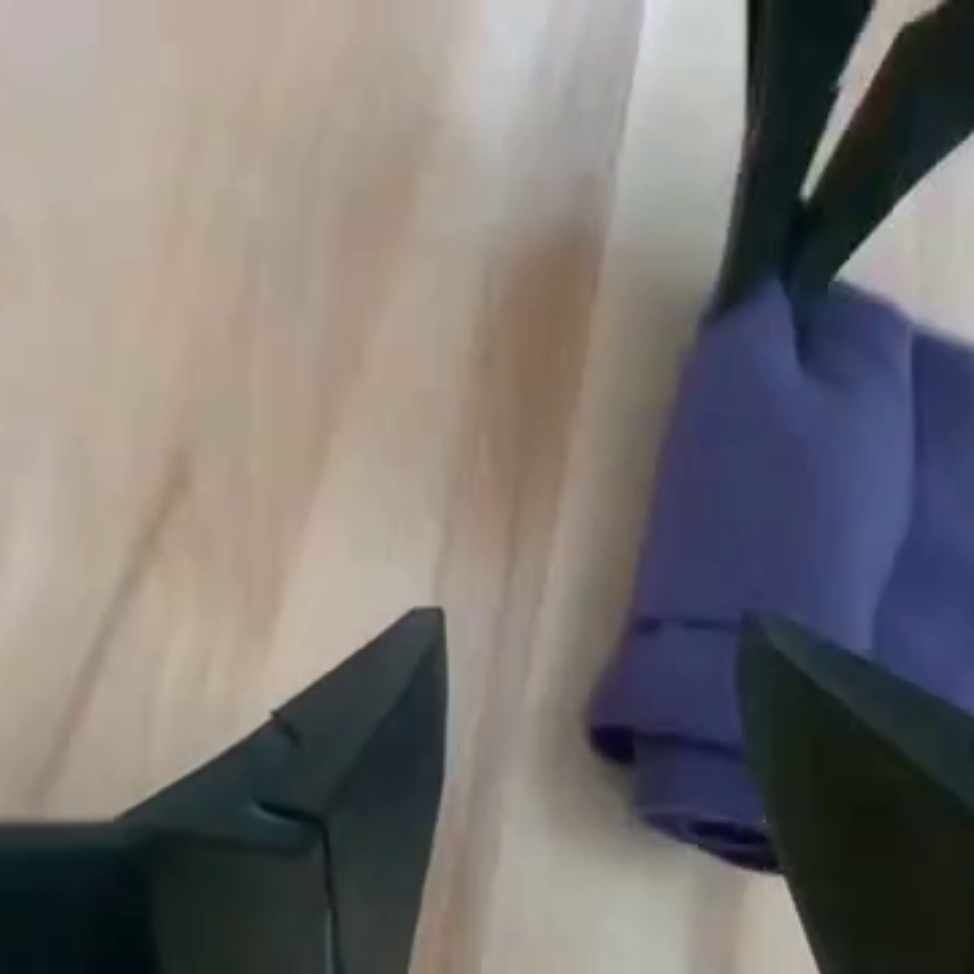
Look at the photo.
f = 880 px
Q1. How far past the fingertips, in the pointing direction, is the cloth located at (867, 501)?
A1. 7.2 centimeters

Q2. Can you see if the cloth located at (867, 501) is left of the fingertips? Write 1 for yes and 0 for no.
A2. 0

